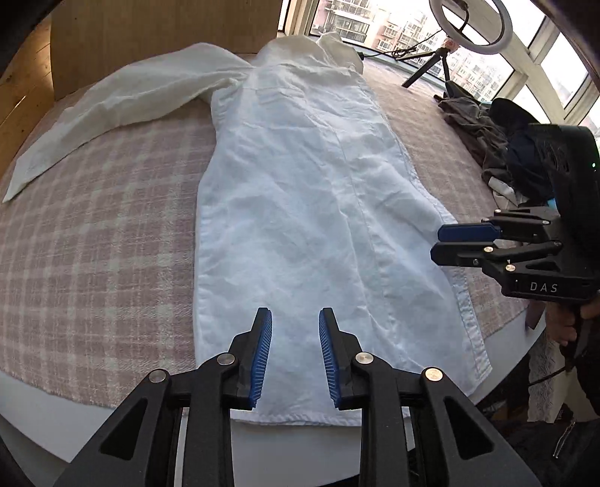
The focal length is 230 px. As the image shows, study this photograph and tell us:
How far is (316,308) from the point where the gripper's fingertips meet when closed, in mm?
20

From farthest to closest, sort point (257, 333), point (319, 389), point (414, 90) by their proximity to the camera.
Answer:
point (414, 90) → point (319, 389) → point (257, 333)

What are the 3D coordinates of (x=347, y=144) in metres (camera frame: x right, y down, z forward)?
(0.049, -0.103, 0.202)

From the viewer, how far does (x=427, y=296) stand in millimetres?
154

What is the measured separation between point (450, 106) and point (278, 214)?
464 mm

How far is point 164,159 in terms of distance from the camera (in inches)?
7.39

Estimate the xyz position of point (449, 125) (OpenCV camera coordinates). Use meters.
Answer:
(0.308, -0.254, 0.336)

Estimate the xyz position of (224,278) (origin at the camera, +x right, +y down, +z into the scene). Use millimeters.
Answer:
(-45, 17, 141)

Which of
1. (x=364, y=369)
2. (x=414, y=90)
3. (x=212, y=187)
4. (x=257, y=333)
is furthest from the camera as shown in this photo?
(x=414, y=90)

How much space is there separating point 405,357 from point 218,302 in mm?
134

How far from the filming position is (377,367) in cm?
6.8

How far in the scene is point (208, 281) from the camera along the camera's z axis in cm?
13.9

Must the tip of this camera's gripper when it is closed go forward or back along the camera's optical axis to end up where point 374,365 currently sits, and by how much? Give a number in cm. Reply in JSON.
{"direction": "back", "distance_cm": 6.1}

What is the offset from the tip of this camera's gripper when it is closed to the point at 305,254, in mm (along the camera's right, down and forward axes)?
(6, -33, 26)

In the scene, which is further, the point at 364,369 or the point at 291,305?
the point at 291,305

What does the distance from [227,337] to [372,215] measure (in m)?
0.139

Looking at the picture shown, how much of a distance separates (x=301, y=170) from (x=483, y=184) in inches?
12.65

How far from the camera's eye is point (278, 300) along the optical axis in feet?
0.469

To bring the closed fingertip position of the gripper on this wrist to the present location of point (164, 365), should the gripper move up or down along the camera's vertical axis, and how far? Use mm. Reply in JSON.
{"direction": "down", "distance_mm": 43}

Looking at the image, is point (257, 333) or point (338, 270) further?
point (338, 270)

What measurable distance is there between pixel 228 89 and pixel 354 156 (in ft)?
0.531

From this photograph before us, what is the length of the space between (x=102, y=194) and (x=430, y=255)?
30.5 cm

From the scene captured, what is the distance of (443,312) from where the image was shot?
0.500ft

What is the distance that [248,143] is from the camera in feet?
0.589

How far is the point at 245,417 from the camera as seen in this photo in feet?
0.377

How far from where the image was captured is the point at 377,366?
0.224 feet

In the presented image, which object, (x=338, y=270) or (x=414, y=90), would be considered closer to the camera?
(x=338, y=270)
